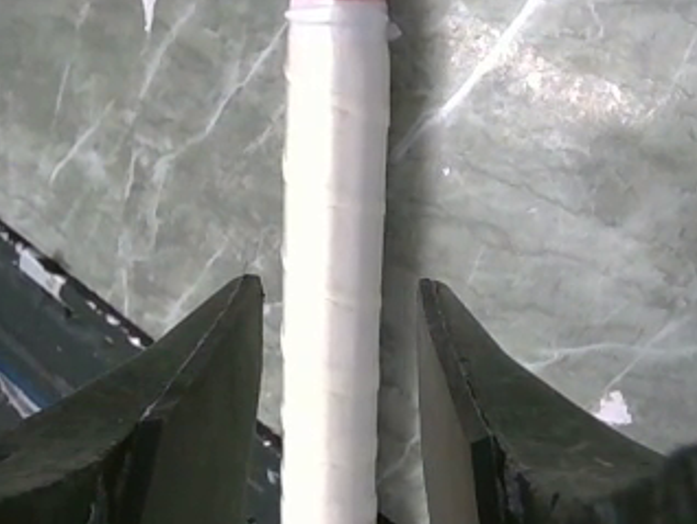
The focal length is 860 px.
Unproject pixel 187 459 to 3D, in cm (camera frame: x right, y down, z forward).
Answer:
(-1.8, 2.2, 9.7)

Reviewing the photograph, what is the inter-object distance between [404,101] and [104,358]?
0.168 m

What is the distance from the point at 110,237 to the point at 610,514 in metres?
0.279

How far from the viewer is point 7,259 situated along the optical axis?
347mm

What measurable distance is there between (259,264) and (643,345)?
0.117 m

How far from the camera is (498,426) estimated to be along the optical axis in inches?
3.35

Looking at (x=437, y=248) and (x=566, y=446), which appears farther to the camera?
(x=437, y=248)

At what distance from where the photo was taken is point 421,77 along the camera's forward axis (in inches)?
8.27

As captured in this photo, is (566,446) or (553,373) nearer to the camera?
(566,446)

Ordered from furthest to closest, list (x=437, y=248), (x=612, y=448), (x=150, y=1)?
(x=150, y=1) → (x=437, y=248) → (x=612, y=448)

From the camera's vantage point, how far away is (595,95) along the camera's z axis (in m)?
0.185

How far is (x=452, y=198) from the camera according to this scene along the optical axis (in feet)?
0.703

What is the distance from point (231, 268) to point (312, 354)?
58mm

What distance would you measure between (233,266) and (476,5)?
0.379ft

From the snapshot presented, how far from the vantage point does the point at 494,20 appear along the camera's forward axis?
0.637 ft

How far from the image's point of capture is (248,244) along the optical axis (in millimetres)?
262

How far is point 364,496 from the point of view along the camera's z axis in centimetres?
24.0

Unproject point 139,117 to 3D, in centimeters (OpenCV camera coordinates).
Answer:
(-6.8, -4.7, 27.8)

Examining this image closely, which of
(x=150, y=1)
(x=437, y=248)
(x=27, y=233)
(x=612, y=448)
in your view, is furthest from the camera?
(x=27, y=233)

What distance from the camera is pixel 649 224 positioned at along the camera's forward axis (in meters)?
0.186

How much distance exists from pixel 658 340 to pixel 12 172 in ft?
0.811

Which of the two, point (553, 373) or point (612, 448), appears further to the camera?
point (553, 373)

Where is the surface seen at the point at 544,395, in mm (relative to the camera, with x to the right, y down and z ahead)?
(21, 14, 95)
